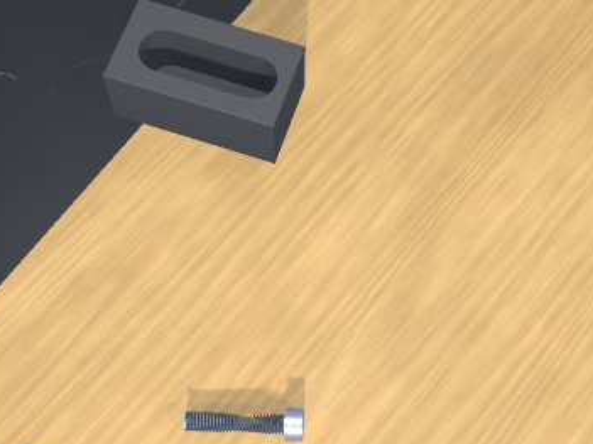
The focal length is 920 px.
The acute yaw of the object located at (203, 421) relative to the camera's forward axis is 89°.
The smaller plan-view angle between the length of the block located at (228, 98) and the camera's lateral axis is 19°.
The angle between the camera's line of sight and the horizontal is 65°.
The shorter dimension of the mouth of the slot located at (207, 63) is 20 mm.
